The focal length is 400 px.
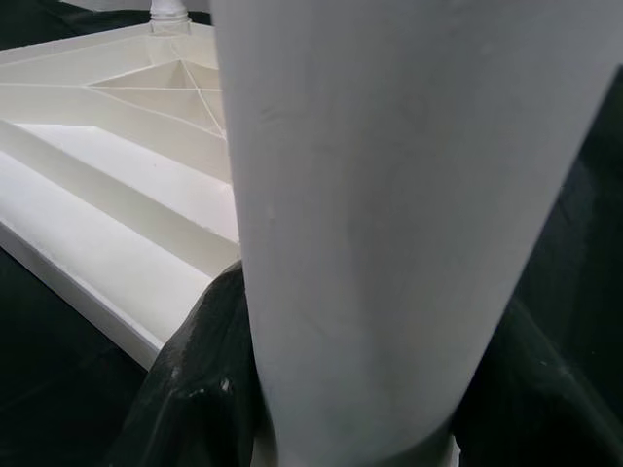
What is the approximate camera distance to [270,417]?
64 millimetres

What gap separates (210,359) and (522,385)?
0.044 m

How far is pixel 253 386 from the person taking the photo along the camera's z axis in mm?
60

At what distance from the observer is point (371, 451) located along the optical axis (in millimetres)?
60

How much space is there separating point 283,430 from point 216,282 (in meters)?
0.027

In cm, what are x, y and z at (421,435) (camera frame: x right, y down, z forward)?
(1.7, 3.2, 6.0)

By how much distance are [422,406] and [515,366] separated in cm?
1.4

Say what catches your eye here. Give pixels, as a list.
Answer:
- leg [389, 215]

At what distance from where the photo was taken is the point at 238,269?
2.81 inches

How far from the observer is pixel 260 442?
67mm

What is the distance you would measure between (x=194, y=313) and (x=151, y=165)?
0.205 metres

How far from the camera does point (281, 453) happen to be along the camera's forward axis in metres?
0.066

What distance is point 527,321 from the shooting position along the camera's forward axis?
6.1 centimetres

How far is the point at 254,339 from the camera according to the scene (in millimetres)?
60

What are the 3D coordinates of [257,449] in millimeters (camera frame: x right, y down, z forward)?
(-9, 38, 68)
